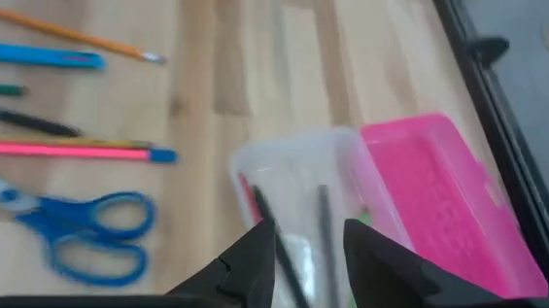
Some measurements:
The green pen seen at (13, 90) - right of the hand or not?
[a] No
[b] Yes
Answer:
[a] No
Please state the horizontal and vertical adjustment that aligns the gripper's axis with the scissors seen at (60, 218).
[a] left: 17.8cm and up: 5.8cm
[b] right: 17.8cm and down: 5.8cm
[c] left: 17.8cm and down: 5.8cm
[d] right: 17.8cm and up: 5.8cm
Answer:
[c] left: 17.8cm and down: 5.8cm
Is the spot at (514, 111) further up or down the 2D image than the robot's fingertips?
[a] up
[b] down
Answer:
[a] up
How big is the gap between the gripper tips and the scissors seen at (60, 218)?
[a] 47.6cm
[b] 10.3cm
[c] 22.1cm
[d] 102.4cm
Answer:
[c] 22.1cm
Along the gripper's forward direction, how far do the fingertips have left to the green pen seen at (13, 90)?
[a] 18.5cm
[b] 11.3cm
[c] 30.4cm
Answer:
[a] 18.5cm
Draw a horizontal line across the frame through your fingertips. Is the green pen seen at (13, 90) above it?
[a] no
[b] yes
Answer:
[b] yes
